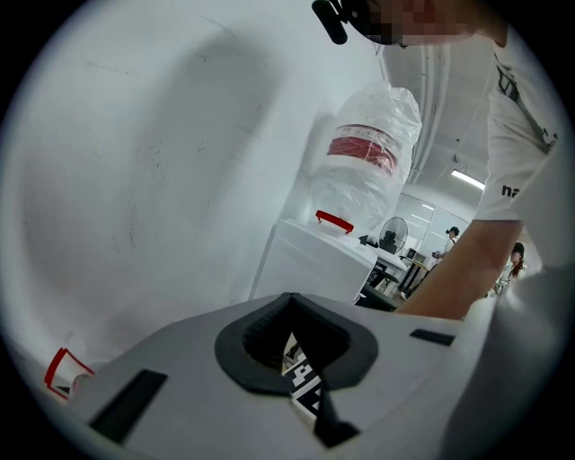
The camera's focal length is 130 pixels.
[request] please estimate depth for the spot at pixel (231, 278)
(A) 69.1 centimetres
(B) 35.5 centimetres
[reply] (B) 35.5 centimetres
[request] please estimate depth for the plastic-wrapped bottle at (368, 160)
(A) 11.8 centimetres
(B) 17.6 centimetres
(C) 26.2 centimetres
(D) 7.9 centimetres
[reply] (C) 26.2 centimetres
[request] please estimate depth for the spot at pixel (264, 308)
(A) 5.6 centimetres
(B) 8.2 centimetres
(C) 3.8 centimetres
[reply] (B) 8.2 centimetres
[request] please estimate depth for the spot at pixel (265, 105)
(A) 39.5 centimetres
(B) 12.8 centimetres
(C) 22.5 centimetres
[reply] (C) 22.5 centimetres
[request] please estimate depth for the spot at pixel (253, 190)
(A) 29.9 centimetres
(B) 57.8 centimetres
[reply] (A) 29.9 centimetres
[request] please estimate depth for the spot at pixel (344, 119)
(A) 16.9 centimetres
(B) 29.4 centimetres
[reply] (B) 29.4 centimetres
